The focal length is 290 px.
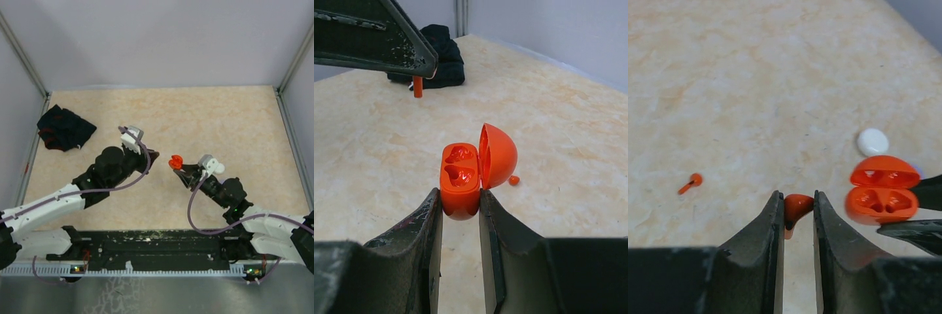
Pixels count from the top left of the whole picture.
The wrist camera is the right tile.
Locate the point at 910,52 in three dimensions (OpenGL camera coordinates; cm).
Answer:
(26.1, 21.7, -58.2)

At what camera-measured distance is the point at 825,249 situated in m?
0.077

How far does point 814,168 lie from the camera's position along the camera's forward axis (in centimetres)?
40.6

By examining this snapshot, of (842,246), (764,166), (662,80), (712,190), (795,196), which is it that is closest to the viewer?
(842,246)

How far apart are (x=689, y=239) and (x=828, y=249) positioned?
0.938 ft

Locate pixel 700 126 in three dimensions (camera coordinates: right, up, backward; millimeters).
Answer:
(-117, 42, -399)

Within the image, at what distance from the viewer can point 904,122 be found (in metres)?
0.485

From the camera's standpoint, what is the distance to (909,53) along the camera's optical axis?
0.580m

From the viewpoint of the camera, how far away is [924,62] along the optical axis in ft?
1.892

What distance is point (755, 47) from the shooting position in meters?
0.493

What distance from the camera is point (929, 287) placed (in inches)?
1.18

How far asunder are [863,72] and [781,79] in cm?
16.2

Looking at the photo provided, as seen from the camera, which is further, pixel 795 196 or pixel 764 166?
pixel 764 166

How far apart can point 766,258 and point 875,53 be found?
56.7cm

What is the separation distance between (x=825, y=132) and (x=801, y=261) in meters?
0.195

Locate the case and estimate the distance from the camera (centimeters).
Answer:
(882, 192), 18.7 centimeters

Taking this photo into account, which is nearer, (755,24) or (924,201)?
(924,201)

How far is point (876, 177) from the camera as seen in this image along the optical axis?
184mm
